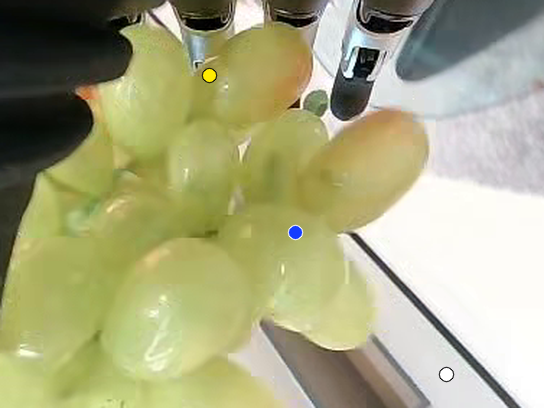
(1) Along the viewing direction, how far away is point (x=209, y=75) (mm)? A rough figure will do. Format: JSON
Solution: {"result_mm": 107}
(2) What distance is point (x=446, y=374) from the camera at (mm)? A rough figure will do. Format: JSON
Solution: {"result_mm": 1428}
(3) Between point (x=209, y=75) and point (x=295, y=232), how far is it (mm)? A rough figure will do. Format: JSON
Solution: {"result_mm": 44}
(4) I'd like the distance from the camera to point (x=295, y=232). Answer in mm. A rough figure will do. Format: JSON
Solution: {"result_mm": 90}
